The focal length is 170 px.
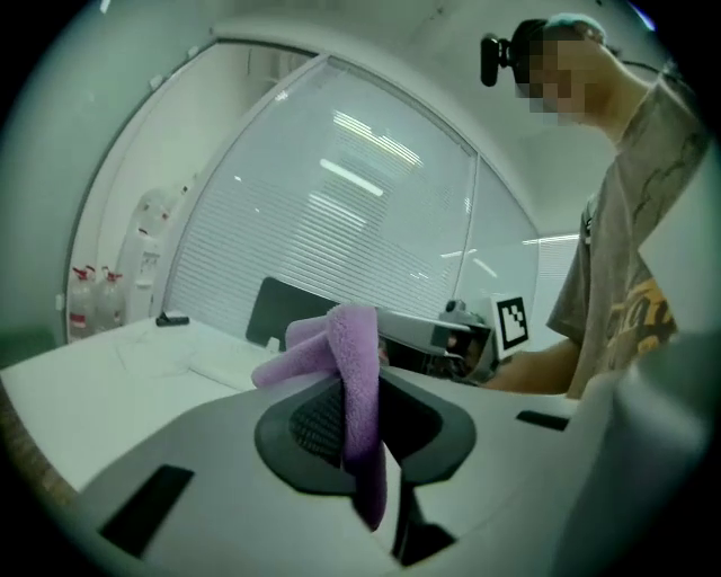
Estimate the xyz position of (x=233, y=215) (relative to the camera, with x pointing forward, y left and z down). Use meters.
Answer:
(0.532, 0.473, -0.265)

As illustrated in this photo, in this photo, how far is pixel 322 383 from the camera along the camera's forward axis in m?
0.079

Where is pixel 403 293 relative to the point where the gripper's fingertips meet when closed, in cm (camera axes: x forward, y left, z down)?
(65.7, -19.7, -1.8)

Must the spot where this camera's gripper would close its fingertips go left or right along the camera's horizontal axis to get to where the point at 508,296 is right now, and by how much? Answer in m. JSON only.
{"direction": "right", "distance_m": 0.153}

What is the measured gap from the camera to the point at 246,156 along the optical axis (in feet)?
1.710

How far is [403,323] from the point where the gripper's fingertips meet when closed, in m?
0.050

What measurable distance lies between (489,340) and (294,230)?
0.661 m

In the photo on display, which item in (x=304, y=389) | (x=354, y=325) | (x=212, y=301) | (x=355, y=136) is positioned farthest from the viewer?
(x=355, y=136)

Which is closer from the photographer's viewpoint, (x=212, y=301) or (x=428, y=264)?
(x=212, y=301)

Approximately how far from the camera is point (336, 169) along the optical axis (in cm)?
65.2

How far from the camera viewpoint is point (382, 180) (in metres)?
0.725

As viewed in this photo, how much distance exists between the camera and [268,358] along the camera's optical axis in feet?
1.562

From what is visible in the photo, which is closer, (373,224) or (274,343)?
(274,343)

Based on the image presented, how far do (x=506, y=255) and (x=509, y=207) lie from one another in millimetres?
463

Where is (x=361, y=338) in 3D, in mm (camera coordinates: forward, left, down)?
(94, -1, 30)

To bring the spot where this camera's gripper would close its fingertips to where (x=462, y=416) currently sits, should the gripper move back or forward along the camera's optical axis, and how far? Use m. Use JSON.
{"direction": "back", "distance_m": 0.062}

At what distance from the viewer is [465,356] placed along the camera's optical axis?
152 millimetres

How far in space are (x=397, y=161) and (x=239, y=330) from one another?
1.051 metres

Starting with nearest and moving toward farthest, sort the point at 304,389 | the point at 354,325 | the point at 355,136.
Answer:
the point at 304,389
the point at 354,325
the point at 355,136

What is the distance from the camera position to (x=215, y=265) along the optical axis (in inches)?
20.51

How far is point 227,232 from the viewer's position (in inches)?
20.80

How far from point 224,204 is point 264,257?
0.270 m

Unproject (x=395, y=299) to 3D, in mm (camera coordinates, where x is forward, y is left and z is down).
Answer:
(755, -166, 60)

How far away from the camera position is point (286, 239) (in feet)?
1.984

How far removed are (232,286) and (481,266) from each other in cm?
131.2

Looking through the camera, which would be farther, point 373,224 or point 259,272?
point 373,224

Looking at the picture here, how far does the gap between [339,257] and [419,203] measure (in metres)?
0.509
